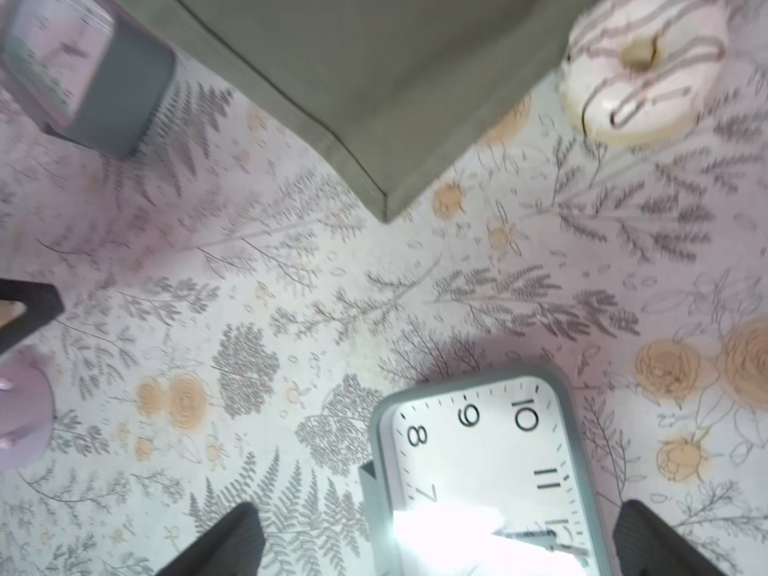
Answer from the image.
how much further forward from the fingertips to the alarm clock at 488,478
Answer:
Close to 2.5 in.
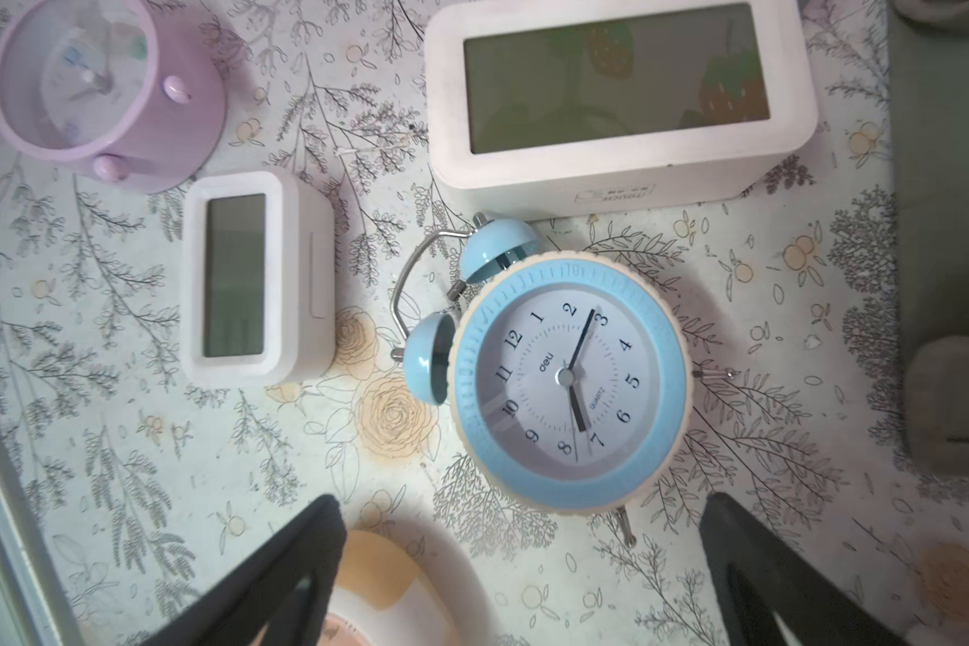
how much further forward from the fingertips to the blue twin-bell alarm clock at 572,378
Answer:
Close to 1.6 in.
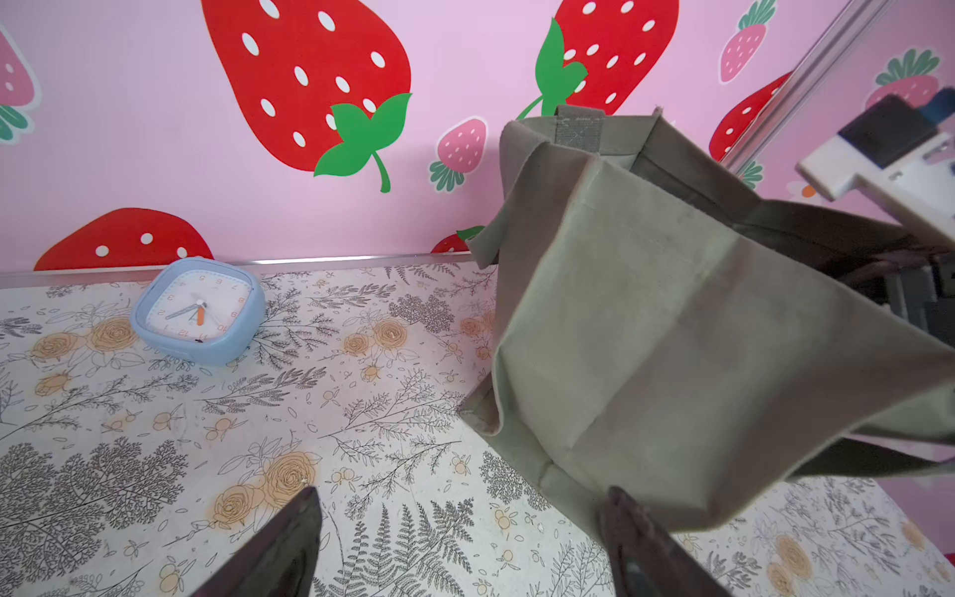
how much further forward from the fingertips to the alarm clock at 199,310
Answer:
Close to 8.8 in.
